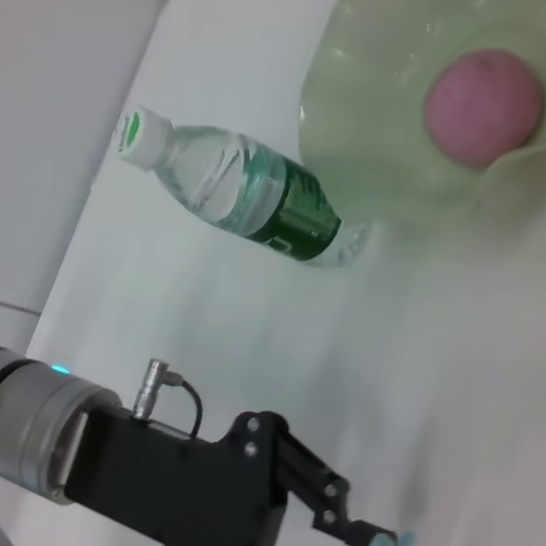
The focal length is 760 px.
What gripper opening do I need for the bottle in millimeters? A rough figure will do. 56
How far from the camera would you say the bottle is in millimeters? A rough figure will do. 453
